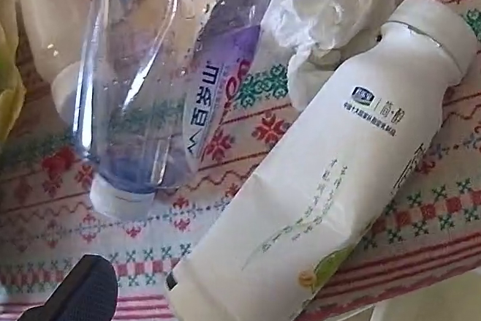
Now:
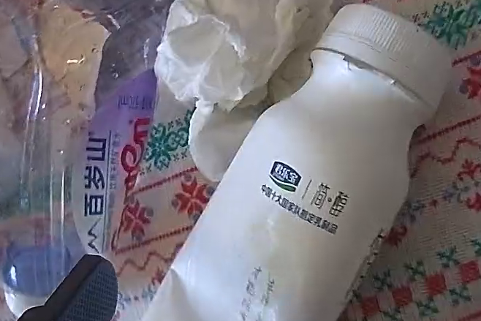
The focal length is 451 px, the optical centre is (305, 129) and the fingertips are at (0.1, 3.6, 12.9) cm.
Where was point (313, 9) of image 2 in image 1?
out of view
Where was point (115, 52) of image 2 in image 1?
[232, 9]
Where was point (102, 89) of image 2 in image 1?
[217, 34]
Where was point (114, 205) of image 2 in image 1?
[212, 122]
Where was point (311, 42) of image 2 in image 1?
[378, 23]
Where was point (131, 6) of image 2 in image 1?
out of view
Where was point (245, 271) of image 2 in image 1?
[323, 163]
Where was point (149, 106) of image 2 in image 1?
[252, 52]
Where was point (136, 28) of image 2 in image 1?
out of view
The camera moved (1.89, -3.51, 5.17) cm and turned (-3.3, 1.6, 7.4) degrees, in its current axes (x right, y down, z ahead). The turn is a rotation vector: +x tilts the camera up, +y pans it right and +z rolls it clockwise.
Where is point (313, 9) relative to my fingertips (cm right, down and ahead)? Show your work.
Same point in image 1: out of view, so can't triangulate
Estimated depth ≈ 14.0 cm
Right of the camera = (x - centre x) * depth / focal length = (313 - 305) * 14.0 / 451 = 0.2 cm
Down from the camera = (y - centre y) * depth / focal length = (9 - 129) * 14.0 / 451 = -3.7 cm
Offset = (right, down, depth) - fingertips = (0.2, -3.7, 14.0) - (0.1, 3.6, 12.9) = (0.1, -7.3, 1.1) cm
Between the fingers? no
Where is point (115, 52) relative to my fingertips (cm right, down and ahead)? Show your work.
Same point in image 1: (232, 9)
Lens distortion: too large to triangulate
Estimated depth ≈ 14.1 cm
Right of the camera ≈ -6.4 cm
Down from the camera ≈ -2.6 cm
Offset = (right, down, depth) - fingertips = (-6.4, -2.6, 14.1) - (0.1, 3.6, 12.9) = (-6.5, -6.2, 1.2) cm
Between the fingers? no
